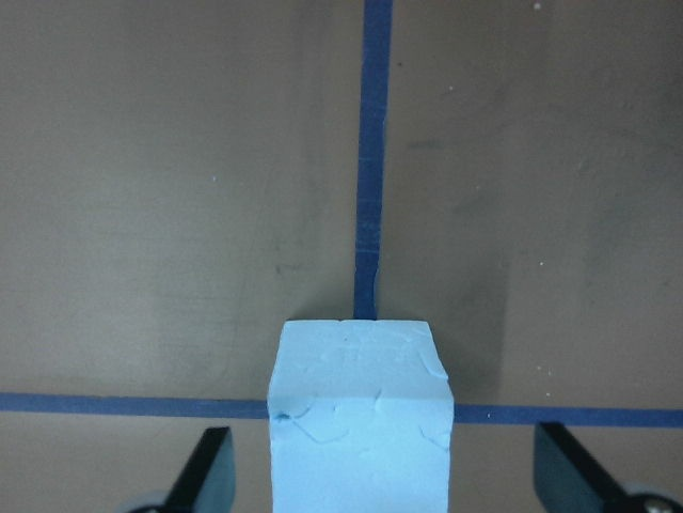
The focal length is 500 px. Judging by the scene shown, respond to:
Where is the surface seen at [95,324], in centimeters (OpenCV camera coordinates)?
(-10.7, 2.9, 21.4)

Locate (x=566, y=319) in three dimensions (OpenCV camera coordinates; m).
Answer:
(0.094, 0.026, 0.211)

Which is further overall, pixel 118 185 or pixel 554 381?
pixel 554 381

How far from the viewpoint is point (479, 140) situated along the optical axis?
0.188 metres

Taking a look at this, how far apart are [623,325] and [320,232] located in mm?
135

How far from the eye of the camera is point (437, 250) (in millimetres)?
202

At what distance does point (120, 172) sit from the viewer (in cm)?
19.3

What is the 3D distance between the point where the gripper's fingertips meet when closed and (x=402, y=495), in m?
0.024

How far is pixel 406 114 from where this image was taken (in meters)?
0.186

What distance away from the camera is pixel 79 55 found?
0.180 meters

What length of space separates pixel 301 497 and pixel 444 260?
0.103 m

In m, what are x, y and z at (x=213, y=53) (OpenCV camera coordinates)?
(-0.047, -0.073, 0.180)

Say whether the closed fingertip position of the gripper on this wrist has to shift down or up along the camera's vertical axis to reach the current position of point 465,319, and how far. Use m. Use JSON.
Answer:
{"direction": "up", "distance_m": 0.031}

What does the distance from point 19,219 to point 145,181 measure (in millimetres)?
56

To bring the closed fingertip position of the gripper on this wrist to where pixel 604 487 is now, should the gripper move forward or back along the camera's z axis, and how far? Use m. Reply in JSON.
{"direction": "back", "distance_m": 0.050}

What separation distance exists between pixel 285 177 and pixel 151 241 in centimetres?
6.1

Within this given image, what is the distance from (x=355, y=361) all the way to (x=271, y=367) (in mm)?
57

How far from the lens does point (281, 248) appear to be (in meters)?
0.203

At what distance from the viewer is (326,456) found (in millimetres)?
162

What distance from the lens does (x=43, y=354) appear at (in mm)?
219

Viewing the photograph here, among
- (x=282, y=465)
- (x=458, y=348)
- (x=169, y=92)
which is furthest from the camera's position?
(x=458, y=348)

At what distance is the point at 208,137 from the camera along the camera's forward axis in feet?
0.620

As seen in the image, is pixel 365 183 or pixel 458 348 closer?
pixel 365 183

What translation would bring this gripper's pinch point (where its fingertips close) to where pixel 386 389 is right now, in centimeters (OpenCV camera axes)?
(0.2, -1.4, 0.1)

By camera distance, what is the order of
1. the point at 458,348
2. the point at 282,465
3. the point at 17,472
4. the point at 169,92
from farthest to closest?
the point at 17,472 → the point at 458,348 → the point at 169,92 → the point at 282,465

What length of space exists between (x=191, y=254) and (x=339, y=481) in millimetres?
104

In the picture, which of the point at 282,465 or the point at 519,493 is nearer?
the point at 282,465
